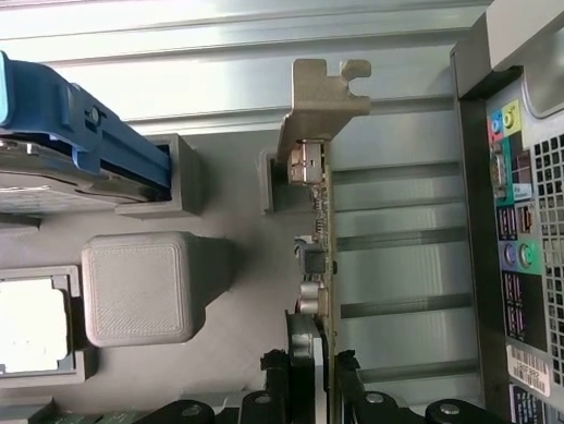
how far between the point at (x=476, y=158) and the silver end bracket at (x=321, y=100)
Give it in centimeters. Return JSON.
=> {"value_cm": 14.7}
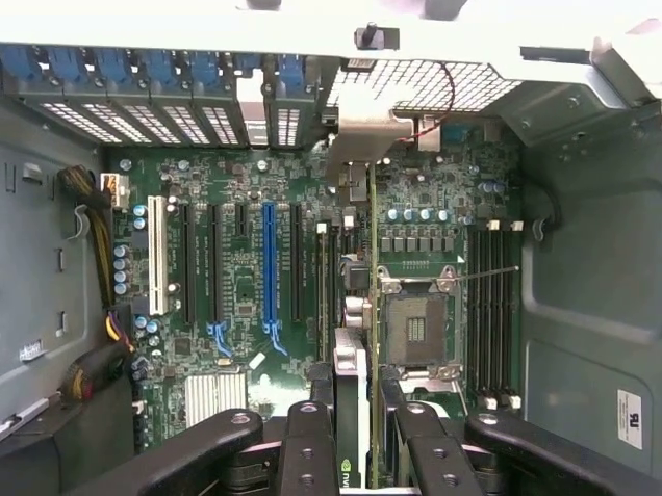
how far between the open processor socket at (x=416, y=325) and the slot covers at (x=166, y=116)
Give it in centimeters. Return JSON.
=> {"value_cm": 23.4}
